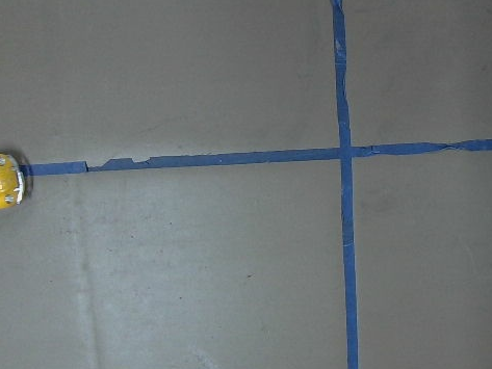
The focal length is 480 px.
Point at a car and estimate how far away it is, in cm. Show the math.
Position in the image: (2, 179)
Opposite edges: (2, 154), (2, 208)
Apparent size = 208 − 154 = 54 px
Physical size ≈ 4.7 cm
Depth = focal length × physical size / apparent size = 480 × 4.7 / 54 = 41.8 cm
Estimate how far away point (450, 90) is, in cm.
42.4
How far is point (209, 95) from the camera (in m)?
0.423
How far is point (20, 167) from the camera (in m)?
0.433
